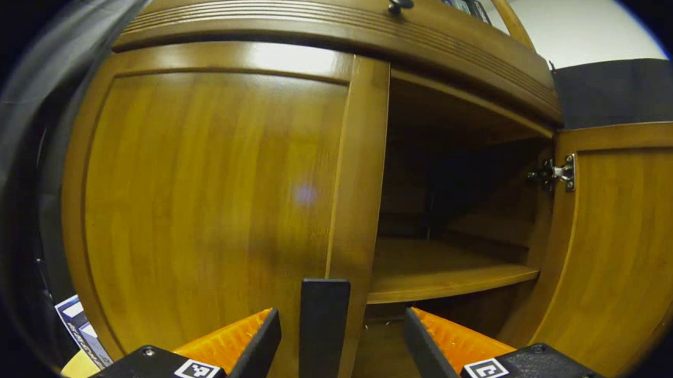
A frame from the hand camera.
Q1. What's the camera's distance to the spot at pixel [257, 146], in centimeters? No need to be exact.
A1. 15 centimeters

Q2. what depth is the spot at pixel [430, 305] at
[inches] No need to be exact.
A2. 19 inches

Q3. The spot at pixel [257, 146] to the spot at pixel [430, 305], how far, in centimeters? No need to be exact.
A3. 54 centimeters

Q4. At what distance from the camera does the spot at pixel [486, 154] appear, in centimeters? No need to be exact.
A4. 37 centimeters

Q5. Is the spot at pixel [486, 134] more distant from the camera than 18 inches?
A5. nope

